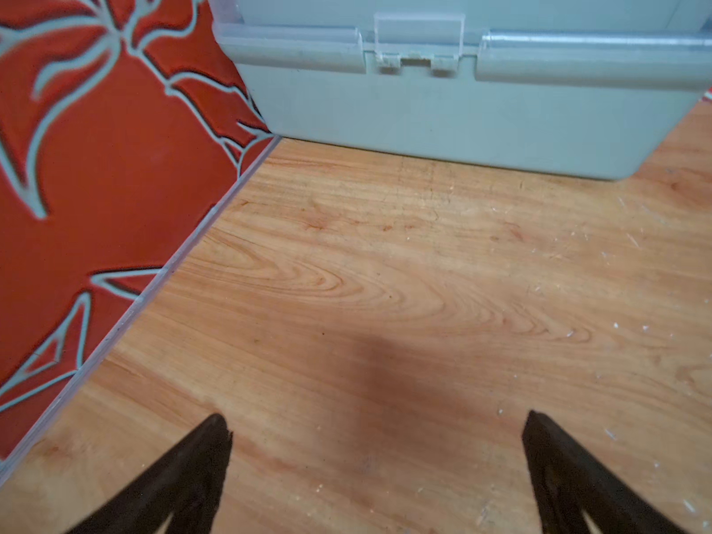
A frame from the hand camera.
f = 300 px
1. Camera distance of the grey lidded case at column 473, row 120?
0.254 metres
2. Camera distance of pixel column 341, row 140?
0.340 metres
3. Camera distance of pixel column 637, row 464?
0.161 metres
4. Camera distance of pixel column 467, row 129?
0.264 metres
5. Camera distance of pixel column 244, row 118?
0.391 metres
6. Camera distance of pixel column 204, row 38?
0.323 metres
